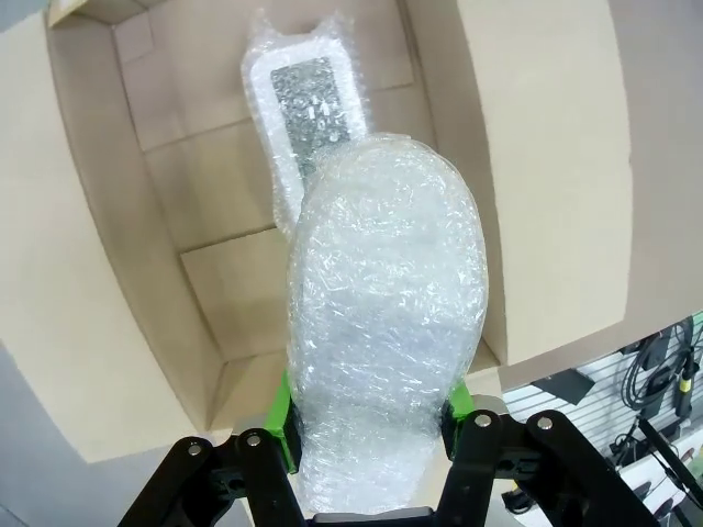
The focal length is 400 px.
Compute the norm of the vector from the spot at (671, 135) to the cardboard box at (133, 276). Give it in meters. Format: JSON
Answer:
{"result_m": 0.555}
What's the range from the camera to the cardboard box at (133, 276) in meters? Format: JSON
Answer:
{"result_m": 0.260}
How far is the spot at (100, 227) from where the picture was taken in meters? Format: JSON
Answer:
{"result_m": 0.228}
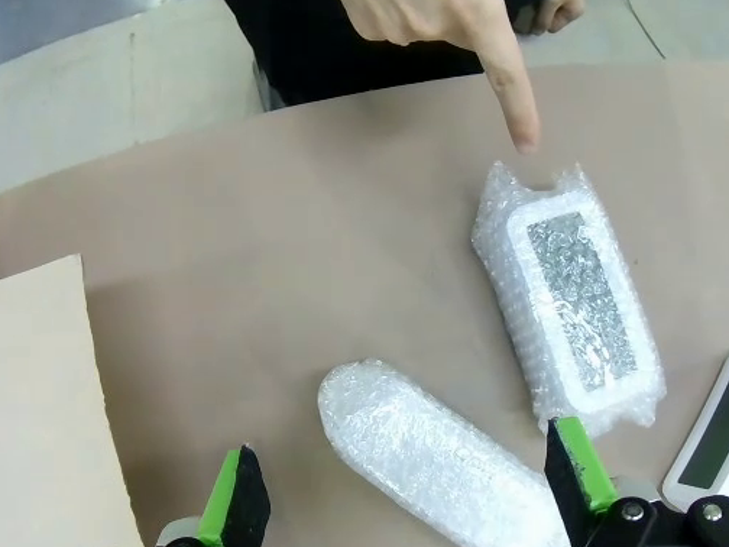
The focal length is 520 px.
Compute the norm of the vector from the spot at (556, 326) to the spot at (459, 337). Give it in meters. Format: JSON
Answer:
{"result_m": 0.070}
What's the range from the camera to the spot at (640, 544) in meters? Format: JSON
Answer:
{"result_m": 0.081}
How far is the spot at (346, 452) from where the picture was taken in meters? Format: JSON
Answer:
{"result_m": 0.254}
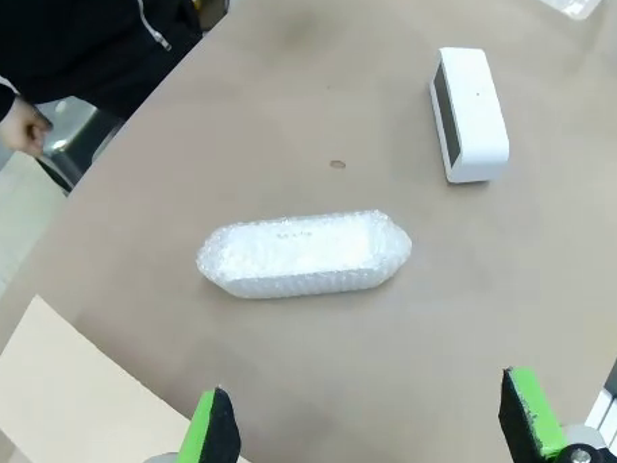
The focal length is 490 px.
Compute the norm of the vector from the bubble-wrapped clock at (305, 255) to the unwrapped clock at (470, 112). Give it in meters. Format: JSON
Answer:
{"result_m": 0.208}
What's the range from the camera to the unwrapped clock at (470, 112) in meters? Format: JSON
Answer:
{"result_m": 0.437}
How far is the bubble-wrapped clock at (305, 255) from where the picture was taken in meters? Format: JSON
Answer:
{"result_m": 0.396}
